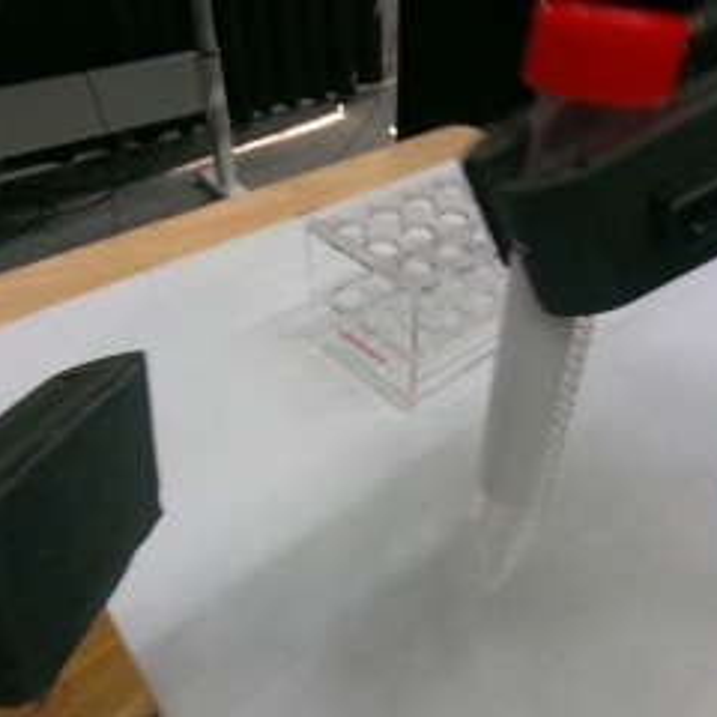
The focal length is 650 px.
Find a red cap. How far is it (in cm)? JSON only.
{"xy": [601, 49], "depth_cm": 8.6}
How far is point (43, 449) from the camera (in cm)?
6.8
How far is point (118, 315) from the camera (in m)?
0.382
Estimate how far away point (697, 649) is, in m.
0.229
